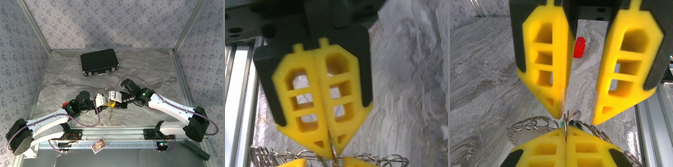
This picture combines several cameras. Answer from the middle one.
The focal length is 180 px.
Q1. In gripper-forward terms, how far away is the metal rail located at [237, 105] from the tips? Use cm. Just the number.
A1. 17.3

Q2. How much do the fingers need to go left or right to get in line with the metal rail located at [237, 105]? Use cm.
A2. 13.4 to the left

